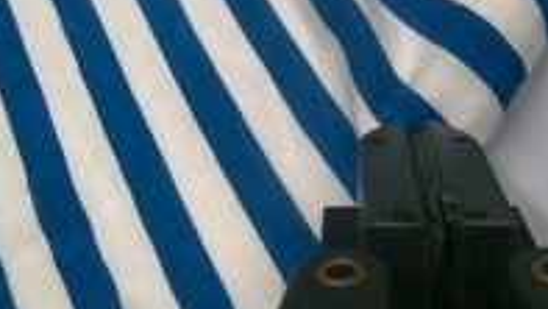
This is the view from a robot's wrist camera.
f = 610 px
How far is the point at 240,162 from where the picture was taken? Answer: Somewhere near 0.118 meters.
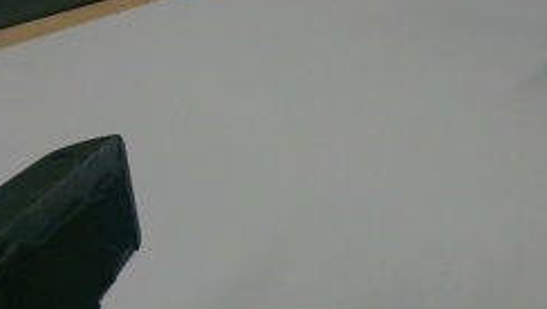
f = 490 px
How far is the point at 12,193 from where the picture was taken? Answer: Somewhere near 0.072 meters.
